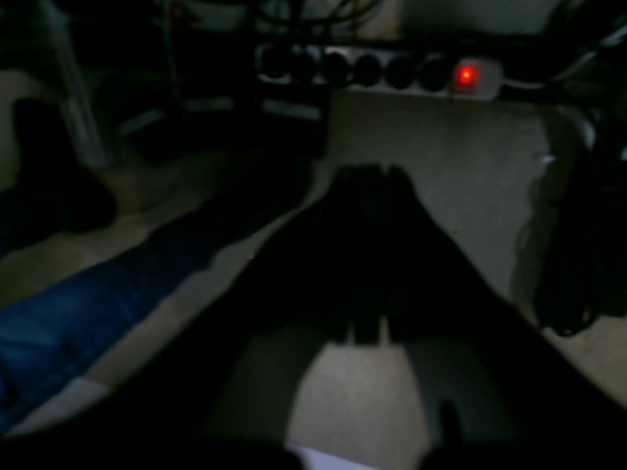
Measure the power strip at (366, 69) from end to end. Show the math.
Actual size ≈ 29.7 cm
Endpoints: (256, 61), (501, 80)
Size in the image = √((501 - 256)² + (80 - 61)²) = 246 px
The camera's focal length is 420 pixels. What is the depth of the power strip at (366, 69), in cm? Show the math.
Distance = focal length · actual size / size in the image = 420 · 29.7 / 246 = 50.7 cm
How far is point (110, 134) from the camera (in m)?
0.746
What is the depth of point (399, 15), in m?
0.530
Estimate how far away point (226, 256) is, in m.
0.800
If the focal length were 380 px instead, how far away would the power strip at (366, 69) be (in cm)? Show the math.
Distance = focal length · actual size / size in the image = 380 · 29.7 / 246 = 45.9 cm
